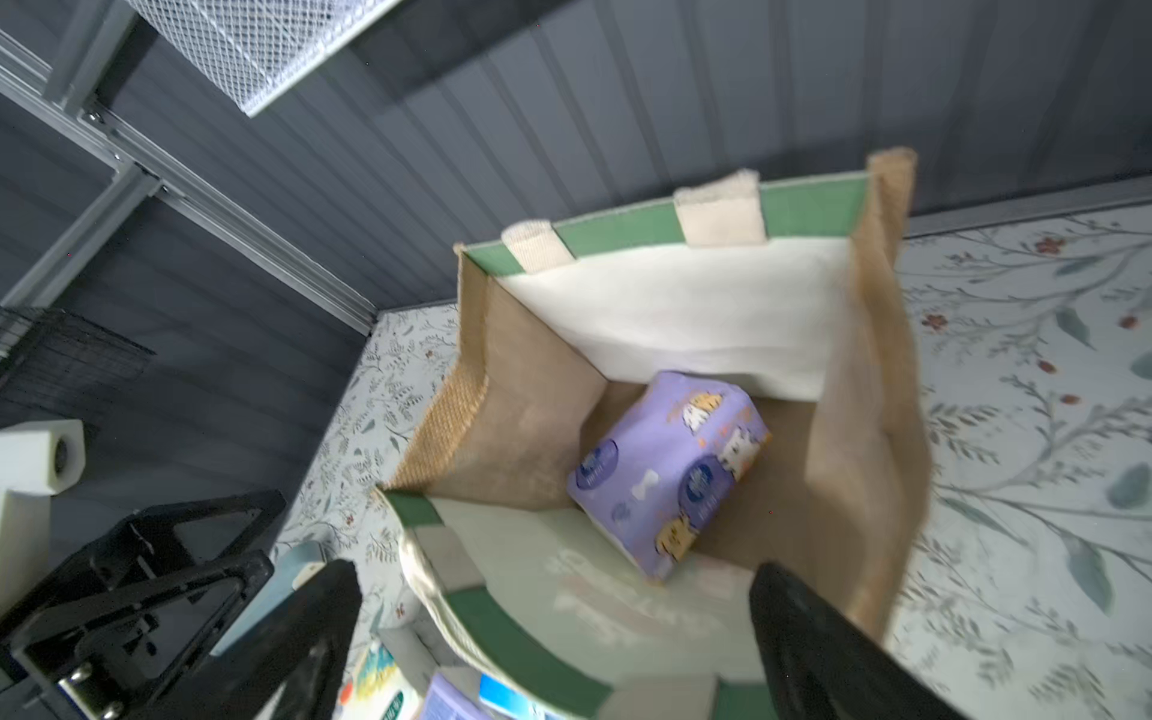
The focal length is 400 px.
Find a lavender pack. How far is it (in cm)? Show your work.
Pixel: (671, 474)
Endpoints: (607, 538), (739, 387)
Span in the image = √((739 - 607)² + (538 - 387)²) = 201 px
Actual span ≈ 13.7 cm
Distance from the camera = focal length × actual span / span in the image = 400 × 13.7 / 201 = 27.3 cm
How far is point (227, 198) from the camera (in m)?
0.623
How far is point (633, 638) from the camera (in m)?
0.206
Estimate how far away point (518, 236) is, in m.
0.256
